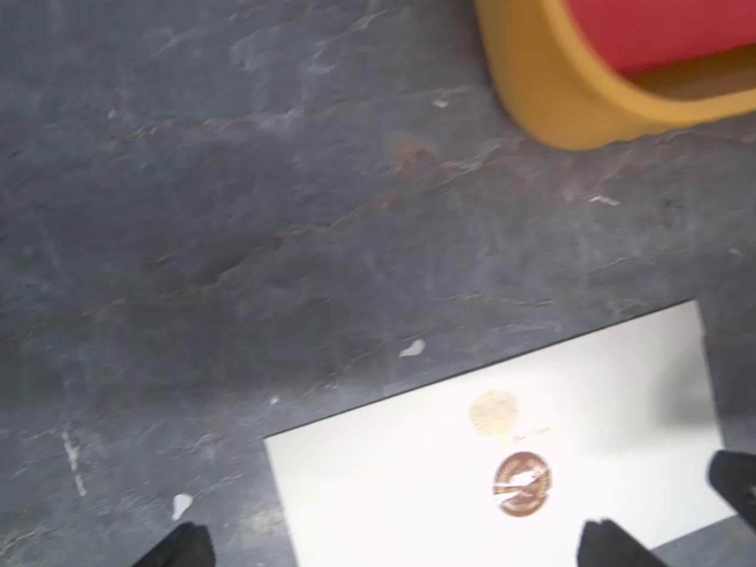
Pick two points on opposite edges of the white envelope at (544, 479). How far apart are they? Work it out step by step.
Actual size ~ 22.3 cm
Edges: (298, 560), (716, 423)
Size in the image = sqrt((716 - 298)**2 + (560 - 423)**2) = 440 px
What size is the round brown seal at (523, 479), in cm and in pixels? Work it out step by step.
Actual size ~ 3.0 cm
Edges: (508, 514), (535, 454)
Size in the image = sqrt((535 - 508)**2 + (514 - 454)**2) = 66 px
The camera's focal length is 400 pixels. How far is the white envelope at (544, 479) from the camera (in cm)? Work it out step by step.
Distance from the camera = focal length * actual size / size in the image = 400 * 22.3 / 440 = 20.3 cm
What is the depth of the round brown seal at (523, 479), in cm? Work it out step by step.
Distance from the camera = focal length * actual size / size in the image = 400 * 3.0 / 66 = 18.2 cm
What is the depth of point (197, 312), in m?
0.167
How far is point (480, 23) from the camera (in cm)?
17.7
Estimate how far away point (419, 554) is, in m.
0.189
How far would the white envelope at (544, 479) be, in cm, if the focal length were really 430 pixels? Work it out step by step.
Distance from the camera = focal length * actual size / size in the image = 430 * 22.3 / 440 = 21.8 cm
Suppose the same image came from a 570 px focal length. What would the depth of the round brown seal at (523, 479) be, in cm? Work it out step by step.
Distance from the camera = focal length * actual size / size in the image = 570 * 3.0 / 66 = 25.9 cm
